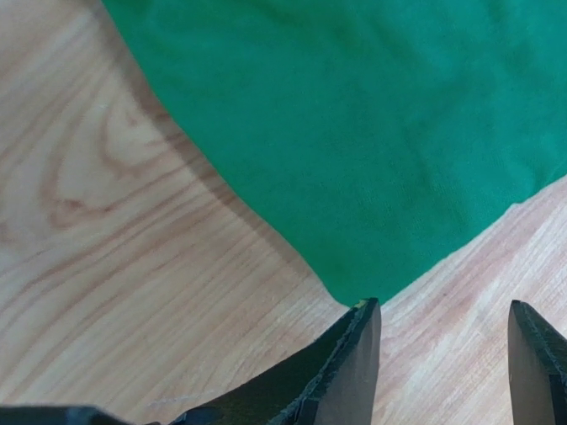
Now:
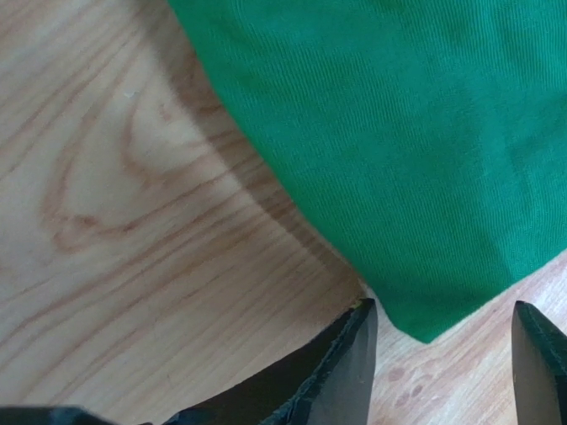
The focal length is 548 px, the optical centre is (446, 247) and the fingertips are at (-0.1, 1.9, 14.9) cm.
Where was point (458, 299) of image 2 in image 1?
[383, 270]
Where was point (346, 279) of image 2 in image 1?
[293, 259]
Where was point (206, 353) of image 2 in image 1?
[176, 319]
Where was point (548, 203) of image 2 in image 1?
[447, 177]
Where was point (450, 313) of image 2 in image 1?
[381, 285]
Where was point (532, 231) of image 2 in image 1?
[439, 204]
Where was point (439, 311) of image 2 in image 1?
[370, 283]
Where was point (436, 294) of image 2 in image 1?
[361, 264]
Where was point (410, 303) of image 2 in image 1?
[343, 275]
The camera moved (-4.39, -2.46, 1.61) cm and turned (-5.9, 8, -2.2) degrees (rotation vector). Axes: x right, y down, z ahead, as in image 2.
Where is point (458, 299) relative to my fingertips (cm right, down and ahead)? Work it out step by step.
Match in image 1: (383, 270)
Lens distortion: small
Corrected for the turn = (383, 270) rotated by (5.9, -8, 2.2) degrees = (304, 209)
Shift in x = 304 - 458 = -154 px
Pixels from centre = 304 - 446 = -142 px
Depth = (focal length * move right - pixels from centre * move ahead) / shift = (548 * (-4.39) - (-142) * 1.61) / (-154) = (-2405.72 - (-228.62)) / (-154) = -2177.1 / (-154) = 14.1 cm
Right of the camera = (x - centre x) * depth / focal length = (458 - 446) * 14.1 / 548 = 0.3 cm
Down from the camera = (y - centre y) * depth / focal length = (299 - 247) * 14.1 / 548 = 1.3 cm
Offset = (right, down, depth) - fingertips = (0.3, 1.3, 14.1) - (-0.1, 1.9, 14.9) = (0.4, -0.6, -0.8) cm
Between the fingers? yes
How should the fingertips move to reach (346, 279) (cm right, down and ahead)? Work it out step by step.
Match in image 1: (293, 259)
Lens distortion: small
Corrected for the turn = (293, 259) rotated by (5.9, -8, 2.2) degrees = (207, 194)
Shift in x = 207 - 346 = -139 px
Pixels from centre = 207 - 446 = -239 px
Depth = (focal length * move right - pixels from centre * move ahead) / shift = (548 * (-4.39) - (-239) * 1.61) / (-139) = (-2405.72 - (-384.79)) / (-139) = -2020.93 / (-139) = 14.5 cm
Right of the camera = (x - centre x) * depth / focal length = (346 - 446) * 14.5 / 548 = -2.6 cm
Down from the camera = (y - centre y) * depth / focal length = (279 - 247) * 14.5 / 548 = 0.8 cm
Offset = (right, down, depth) - fingertips = (-2.6, 0.8, 14.5) - (-0.1, 1.9, 14.9) = (-2.5, -1.1, -0.4) cm
Between the fingers? maybe
